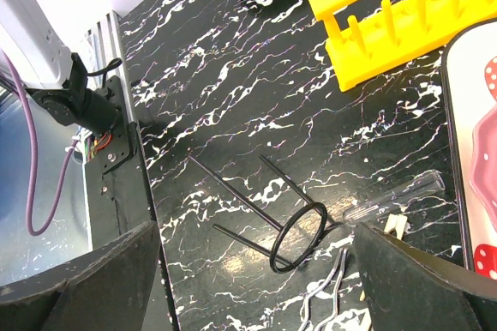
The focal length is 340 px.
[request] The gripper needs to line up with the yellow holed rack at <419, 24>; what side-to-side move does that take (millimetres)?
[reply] right: 178 millimetres
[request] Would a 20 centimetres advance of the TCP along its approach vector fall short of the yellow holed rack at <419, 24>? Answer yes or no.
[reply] yes
